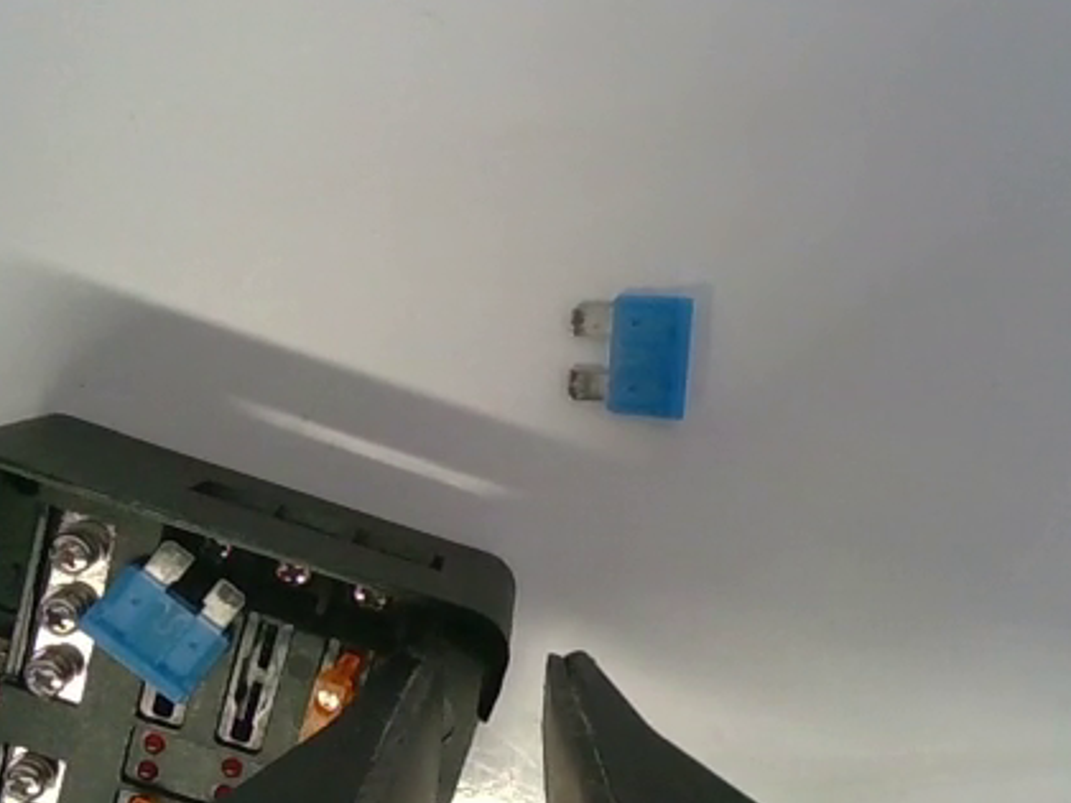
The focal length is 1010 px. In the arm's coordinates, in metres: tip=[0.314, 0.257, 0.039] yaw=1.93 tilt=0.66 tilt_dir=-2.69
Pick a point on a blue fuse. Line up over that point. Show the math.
Blue fuse: pixel (646, 327)
Going straight down, the gripper lands at: (474, 661)
Offset right in the image ~ 0.025 m
Offset up in the image ~ 0.049 m
Image right, in the arm's axes = (cos(yaw), sin(yaw)) = (cos(1.93), sin(1.93)) = (-0.352, 0.936)
Image up, in the arm's axes = (-sin(yaw), cos(yaw)) = (-0.936, -0.352)
Move = offset right * image right + offset up * image up = 0.025 * (-0.352, 0.936) + 0.049 * (-0.936, -0.352) = (-0.055, 0.006) m
New position = tip + move = (0.314, 0.257) + (-0.055, 0.006) = (0.259, 0.263) m
Distance to move = sqrt((-0.055)**2 + 0.006**2) = 0.055 m
Lined up already (within 0.02 m)? 0.055 >= 0.02, so no
